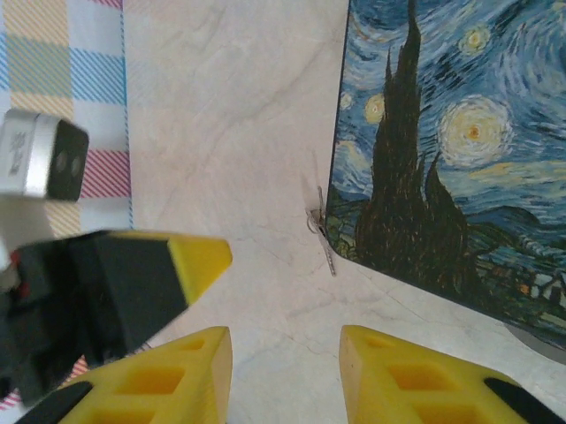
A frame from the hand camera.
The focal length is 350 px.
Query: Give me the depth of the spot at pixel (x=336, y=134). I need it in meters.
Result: 0.16 meters
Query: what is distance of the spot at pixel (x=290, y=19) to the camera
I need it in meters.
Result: 0.28 meters
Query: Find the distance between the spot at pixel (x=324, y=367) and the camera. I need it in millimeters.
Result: 282 millimeters
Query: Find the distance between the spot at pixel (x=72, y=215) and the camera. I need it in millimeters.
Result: 617 millimeters
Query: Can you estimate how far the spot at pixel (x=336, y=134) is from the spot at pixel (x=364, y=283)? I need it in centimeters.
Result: 13 centimeters
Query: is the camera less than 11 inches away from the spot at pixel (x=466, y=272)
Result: yep
